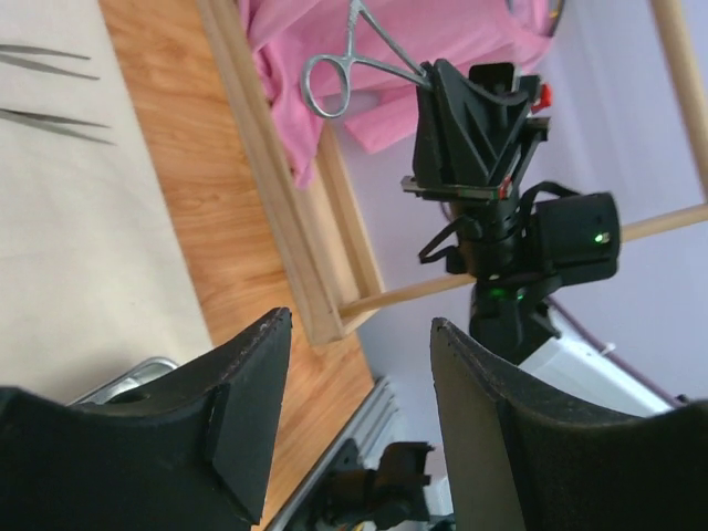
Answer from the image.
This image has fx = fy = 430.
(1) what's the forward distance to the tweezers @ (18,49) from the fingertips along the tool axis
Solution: 27.5 cm.
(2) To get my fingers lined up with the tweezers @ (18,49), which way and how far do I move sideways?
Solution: Left: 28.6 cm.
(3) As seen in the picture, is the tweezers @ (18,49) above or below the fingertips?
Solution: Above.
